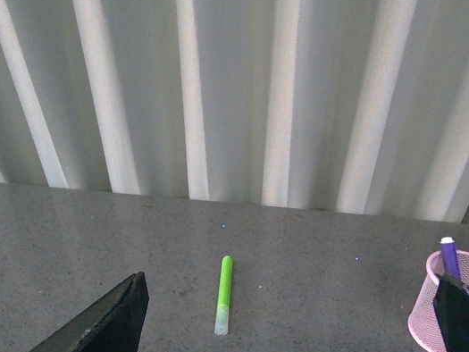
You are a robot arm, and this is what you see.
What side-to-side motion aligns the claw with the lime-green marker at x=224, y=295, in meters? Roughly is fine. Left by 0.05 m
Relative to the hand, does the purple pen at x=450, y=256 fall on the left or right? Right
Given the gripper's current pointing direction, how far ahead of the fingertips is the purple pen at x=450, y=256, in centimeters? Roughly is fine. 25 cm
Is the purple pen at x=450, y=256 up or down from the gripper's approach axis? Down
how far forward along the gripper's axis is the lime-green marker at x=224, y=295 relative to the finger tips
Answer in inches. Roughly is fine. 11 in
